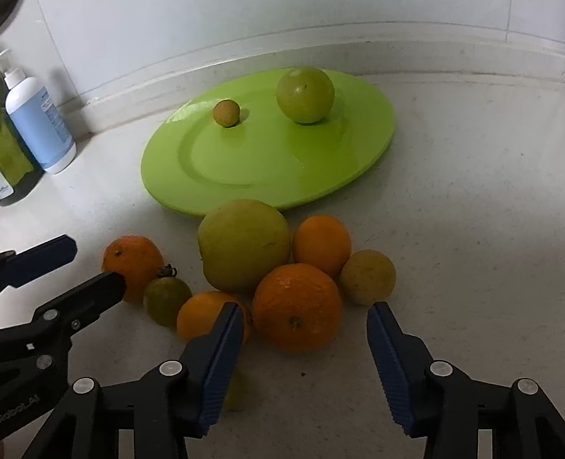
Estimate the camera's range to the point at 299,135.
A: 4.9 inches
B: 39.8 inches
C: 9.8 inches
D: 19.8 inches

C: 9.8 inches

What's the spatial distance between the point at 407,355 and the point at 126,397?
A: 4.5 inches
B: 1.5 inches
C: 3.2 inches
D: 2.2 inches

C: 3.2 inches

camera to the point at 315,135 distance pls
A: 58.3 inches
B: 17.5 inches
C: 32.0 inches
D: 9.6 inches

D: 9.6 inches

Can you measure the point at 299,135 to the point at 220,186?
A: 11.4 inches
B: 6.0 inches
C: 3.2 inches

C: 3.2 inches

